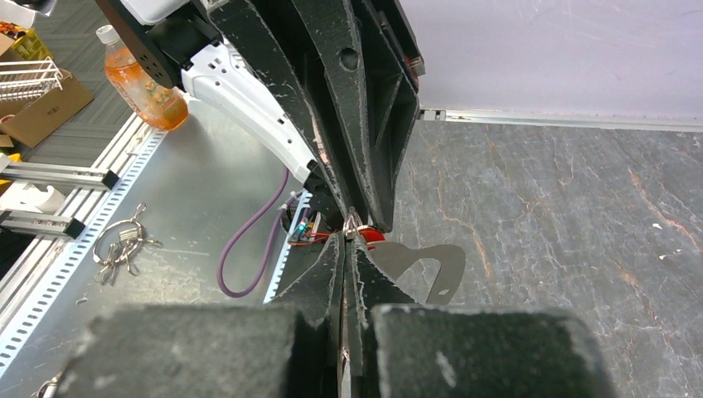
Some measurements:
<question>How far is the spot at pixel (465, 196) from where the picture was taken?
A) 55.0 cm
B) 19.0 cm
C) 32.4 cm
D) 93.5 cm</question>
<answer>A</answer>
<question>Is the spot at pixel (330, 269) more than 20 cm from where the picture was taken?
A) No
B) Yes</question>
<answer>A</answer>
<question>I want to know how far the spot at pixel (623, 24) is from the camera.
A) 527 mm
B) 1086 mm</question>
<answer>A</answer>
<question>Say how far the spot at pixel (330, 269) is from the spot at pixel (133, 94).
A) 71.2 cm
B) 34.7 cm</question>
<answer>A</answer>
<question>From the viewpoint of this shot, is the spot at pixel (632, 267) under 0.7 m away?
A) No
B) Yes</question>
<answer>B</answer>
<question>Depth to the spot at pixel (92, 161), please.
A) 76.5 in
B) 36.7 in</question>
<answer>A</answer>
